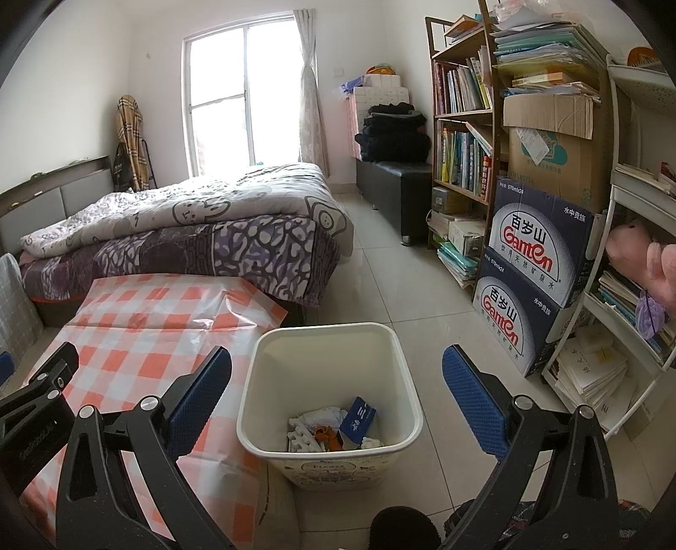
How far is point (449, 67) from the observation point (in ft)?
2.57

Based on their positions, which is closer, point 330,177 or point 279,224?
point 279,224

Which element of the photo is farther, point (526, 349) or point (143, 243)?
point (143, 243)

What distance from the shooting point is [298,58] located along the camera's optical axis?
191.9cm

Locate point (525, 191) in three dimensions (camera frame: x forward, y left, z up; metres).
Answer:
(0.525, -0.489, 0.223)

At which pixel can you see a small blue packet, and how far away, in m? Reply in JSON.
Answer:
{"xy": [358, 417], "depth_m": 0.468}

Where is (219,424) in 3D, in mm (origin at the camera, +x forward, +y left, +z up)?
(264, 149, -184)

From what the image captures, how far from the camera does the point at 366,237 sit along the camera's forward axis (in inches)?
58.57

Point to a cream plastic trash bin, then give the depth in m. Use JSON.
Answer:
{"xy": [296, 339], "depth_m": 0.422}

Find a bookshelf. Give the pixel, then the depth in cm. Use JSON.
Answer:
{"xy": [461, 139], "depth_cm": 88.2}

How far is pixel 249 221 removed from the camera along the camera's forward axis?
0.66 m

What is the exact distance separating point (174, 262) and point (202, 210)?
6.80 inches

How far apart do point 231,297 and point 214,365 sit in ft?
1.54

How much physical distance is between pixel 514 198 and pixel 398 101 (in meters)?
1.66

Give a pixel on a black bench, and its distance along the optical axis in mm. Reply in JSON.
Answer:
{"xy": [397, 185], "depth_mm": 1210}

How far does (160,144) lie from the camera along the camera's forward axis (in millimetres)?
2105

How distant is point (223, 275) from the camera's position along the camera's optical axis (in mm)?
647

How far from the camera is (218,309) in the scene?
483mm

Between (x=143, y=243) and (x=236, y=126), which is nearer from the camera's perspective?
(x=143, y=243)

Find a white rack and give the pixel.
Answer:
[626, 315]

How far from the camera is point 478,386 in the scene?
76 mm

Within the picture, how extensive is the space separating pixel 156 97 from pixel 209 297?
2958 mm
